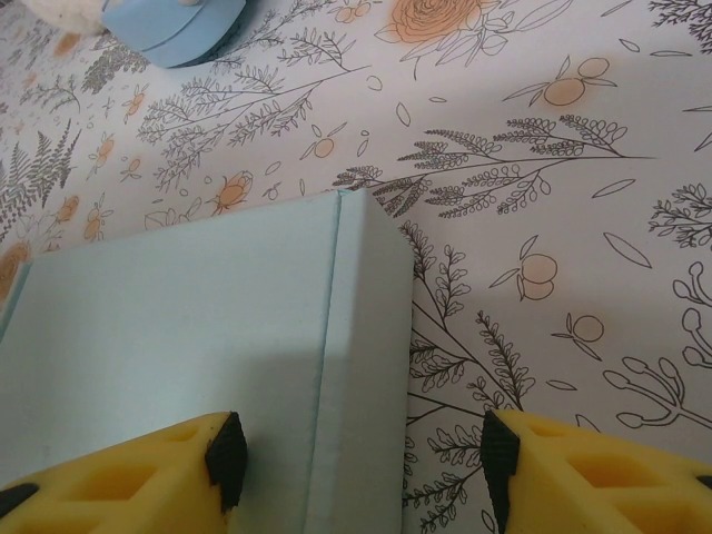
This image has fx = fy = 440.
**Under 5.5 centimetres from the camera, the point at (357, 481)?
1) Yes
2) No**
2) No

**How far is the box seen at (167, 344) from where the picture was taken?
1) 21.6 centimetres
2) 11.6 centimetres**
2) 11.6 centimetres

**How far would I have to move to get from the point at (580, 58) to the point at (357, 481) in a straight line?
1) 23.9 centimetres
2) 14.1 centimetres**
2) 14.1 centimetres

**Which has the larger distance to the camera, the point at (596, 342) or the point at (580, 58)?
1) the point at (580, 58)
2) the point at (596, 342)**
1) the point at (580, 58)

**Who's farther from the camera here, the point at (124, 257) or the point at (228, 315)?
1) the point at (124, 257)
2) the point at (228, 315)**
1) the point at (124, 257)

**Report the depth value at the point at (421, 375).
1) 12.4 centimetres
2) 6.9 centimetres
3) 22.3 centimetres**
1) 12.4 centimetres

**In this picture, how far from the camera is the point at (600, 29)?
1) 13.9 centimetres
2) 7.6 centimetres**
1) 13.9 centimetres

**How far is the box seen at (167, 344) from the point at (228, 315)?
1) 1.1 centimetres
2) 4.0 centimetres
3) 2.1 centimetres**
3) 2.1 centimetres

